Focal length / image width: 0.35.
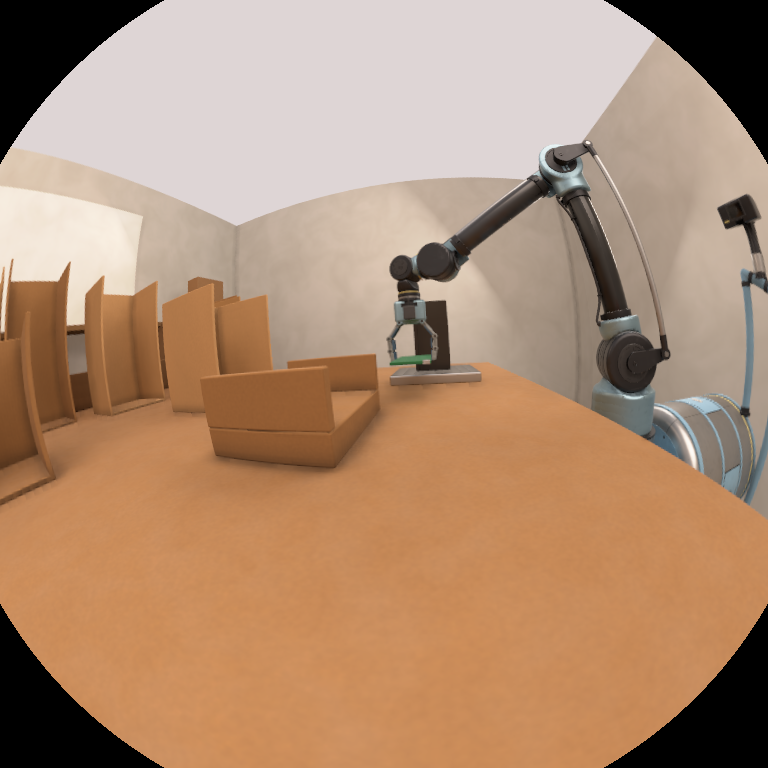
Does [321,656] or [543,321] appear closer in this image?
[321,656]

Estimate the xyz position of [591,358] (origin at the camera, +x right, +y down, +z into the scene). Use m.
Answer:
(2.042, -0.251, 2.064)

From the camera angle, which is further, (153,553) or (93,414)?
(93,414)

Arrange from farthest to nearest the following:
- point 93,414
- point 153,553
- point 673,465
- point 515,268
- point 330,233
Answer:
1. point 330,233
2. point 515,268
3. point 93,414
4. point 673,465
5. point 153,553

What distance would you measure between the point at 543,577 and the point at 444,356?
2.962 ft

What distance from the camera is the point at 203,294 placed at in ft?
2.05

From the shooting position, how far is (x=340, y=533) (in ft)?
0.65

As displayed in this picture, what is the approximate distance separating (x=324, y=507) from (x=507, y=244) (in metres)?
2.90

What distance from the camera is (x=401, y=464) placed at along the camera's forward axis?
0.33 m

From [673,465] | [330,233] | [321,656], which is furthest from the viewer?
[330,233]

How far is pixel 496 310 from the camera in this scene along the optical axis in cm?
243.5

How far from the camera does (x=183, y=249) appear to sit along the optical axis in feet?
6.53

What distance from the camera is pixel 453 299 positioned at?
2.50 m

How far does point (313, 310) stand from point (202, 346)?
2246 millimetres

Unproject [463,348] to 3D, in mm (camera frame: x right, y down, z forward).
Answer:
(792, -354, 2561)

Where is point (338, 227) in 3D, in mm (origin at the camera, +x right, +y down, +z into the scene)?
(-502, -1728, 2569)

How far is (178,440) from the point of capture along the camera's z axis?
1.440 feet

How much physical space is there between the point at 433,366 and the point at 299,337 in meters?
2.22

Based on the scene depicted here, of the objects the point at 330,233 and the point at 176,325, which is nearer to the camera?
the point at 176,325

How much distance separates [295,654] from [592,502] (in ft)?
0.86

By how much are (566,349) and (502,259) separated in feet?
3.80

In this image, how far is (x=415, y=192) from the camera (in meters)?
2.35

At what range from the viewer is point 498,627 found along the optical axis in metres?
0.09
